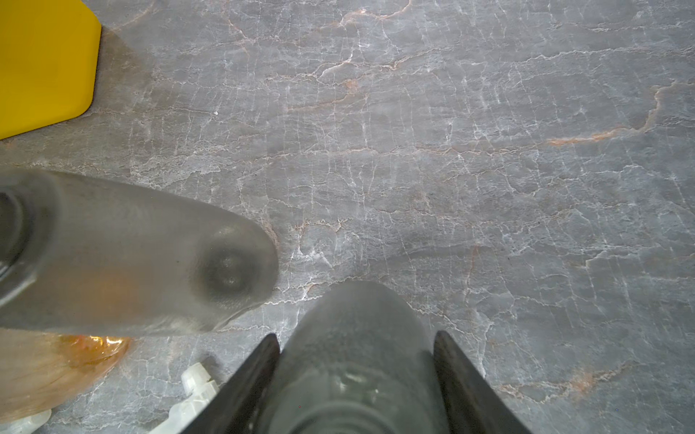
Find the distance between the point at (582, 111) and the camera. Round it.
21 cm
At what distance from the camera does the point at (617, 88) appear? Round it.
21 cm
So which is further, the point at (415, 62) or the point at (370, 233)?
the point at (415, 62)
Report the depth value at the point at (439, 25). Round it.
25 cm
In this picture, how far from the camera is the point at (251, 77)? Round it.
26 cm
the depth at the point at (359, 199)? Round it.
21 cm
